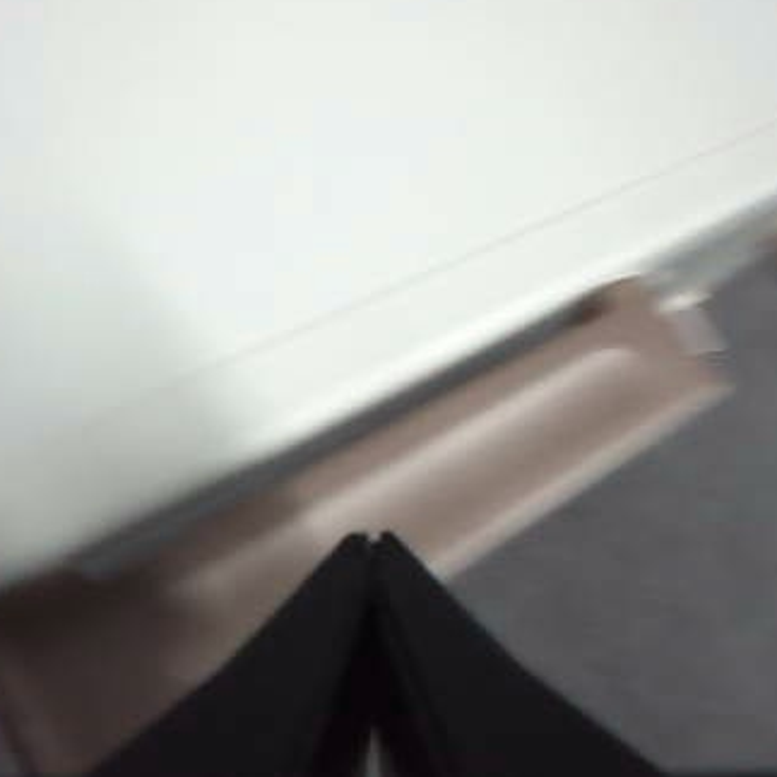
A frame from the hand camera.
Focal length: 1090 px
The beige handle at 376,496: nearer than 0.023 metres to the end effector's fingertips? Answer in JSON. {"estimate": false}
